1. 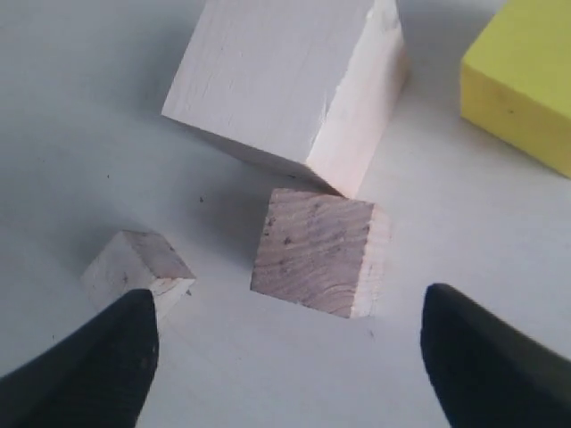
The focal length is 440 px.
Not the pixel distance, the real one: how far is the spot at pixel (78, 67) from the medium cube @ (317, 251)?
approx. 0.264 m

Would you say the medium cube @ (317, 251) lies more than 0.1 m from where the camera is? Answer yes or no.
yes

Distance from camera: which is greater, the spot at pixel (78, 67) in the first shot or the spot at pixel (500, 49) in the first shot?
the spot at pixel (78, 67) in the first shot

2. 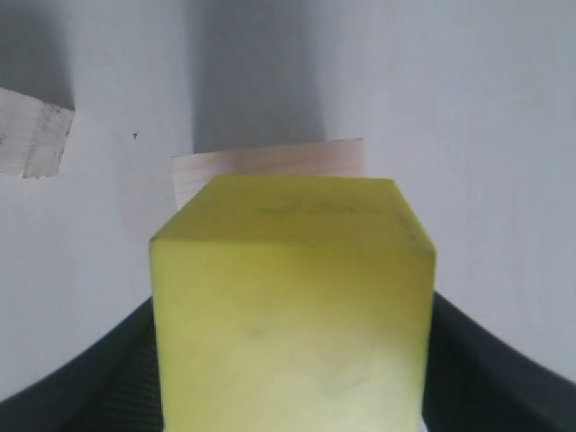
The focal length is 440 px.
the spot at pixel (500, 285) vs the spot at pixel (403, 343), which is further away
the spot at pixel (500, 285)

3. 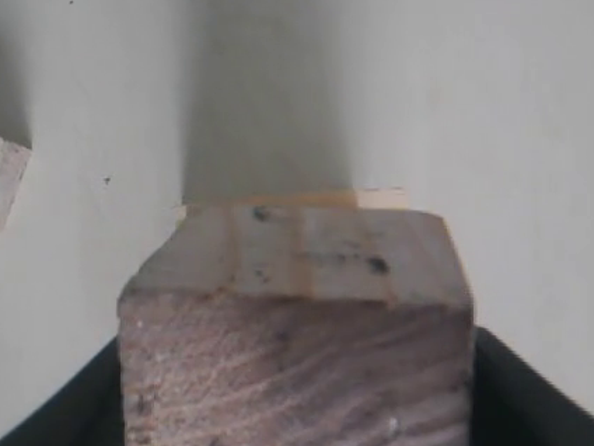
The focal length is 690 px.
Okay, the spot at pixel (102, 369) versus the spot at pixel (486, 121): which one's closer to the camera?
the spot at pixel (102, 369)

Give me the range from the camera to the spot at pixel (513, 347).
approx. 0.335 m

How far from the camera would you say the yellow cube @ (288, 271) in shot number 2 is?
approx. 0.080 m

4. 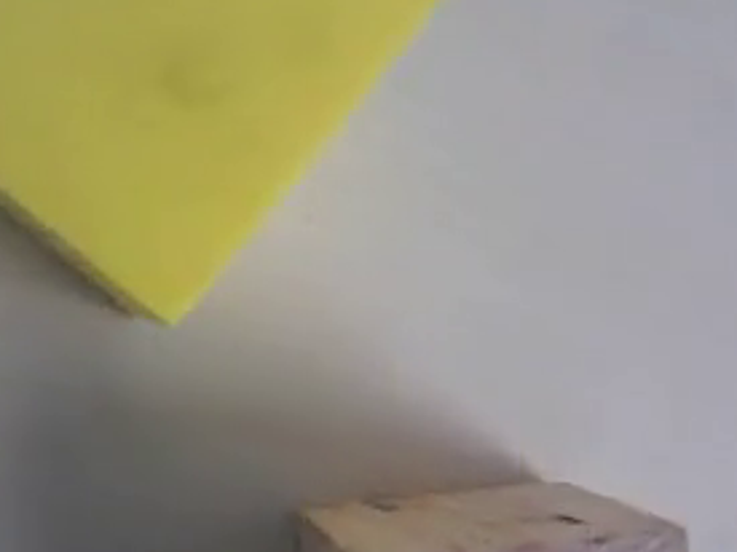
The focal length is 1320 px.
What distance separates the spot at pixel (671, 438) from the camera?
approx. 0.250 m

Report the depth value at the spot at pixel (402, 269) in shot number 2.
approx. 0.079 m

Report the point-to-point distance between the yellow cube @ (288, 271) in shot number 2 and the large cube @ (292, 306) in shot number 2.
approx. 0.007 m

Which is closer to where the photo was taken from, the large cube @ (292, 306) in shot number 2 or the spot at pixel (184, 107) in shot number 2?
the large cube @ (292, 306) in shot number 2

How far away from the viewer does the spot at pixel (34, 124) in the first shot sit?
approx. 0.353 m

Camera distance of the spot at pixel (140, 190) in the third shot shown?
approx. 0.311 m

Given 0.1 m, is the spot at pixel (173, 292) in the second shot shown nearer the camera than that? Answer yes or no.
yes

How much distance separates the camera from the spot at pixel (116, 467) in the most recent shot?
approx. 0.224 m

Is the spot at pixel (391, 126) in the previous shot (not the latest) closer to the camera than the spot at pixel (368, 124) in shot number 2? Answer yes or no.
no

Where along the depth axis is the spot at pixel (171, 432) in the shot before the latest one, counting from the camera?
approx. 0.098 m

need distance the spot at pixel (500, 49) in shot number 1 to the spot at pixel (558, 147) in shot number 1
approx. 0.048 m

